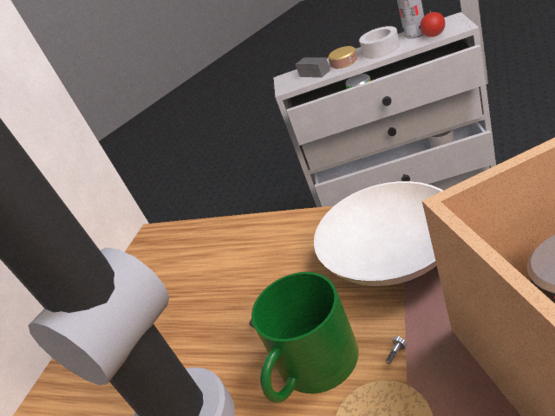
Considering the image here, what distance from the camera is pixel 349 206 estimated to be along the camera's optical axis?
702 mm

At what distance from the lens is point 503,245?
1.582 feet

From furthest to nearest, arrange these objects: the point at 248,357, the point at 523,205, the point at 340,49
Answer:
the point at 340,49 > the point at 248,357 > the point at 523,205

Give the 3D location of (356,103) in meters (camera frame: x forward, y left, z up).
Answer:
(1.534, -0.230, 0.302)

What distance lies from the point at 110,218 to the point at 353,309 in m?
0.44

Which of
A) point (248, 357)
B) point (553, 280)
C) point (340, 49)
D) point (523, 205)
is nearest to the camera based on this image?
point (553, 280)

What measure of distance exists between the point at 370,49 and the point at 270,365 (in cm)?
126.5

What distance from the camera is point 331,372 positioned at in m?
0.52

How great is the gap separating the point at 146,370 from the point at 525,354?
1.000ft

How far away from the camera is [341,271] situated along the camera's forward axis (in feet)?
2.06

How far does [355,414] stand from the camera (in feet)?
1.63

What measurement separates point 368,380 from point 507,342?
16.5cm

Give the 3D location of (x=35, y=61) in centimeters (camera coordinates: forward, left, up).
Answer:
(73.7, 33.7, 20.4)

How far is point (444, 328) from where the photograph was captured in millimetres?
543

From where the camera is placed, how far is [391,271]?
2.048 ft

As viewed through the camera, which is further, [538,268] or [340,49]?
[340,49]

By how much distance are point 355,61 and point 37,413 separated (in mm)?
1293

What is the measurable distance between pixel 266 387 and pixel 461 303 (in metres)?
0.19

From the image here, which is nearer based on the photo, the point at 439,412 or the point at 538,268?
the point at 538,268

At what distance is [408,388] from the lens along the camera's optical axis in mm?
499

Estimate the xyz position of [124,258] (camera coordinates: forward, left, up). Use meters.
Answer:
(0.448, 0.129, -0.043)

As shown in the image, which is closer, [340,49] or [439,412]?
[439,412]

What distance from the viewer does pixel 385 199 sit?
2.296 feet
